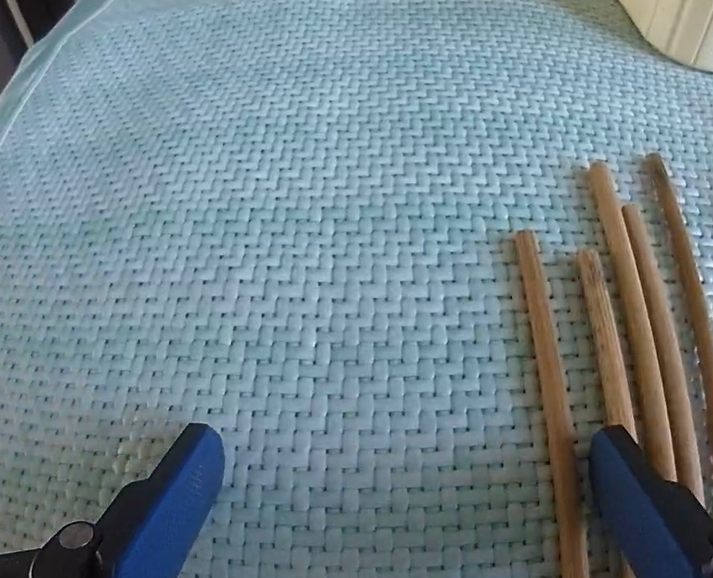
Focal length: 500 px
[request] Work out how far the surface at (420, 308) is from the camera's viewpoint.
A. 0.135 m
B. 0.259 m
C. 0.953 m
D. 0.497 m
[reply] A
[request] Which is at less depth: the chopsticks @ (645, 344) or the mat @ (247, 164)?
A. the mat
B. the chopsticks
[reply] B
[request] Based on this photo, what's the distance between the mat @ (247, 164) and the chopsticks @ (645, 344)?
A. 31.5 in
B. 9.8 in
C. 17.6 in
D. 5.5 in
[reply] D
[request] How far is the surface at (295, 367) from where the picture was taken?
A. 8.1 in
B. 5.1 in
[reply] B
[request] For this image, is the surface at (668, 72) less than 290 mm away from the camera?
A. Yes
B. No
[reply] A
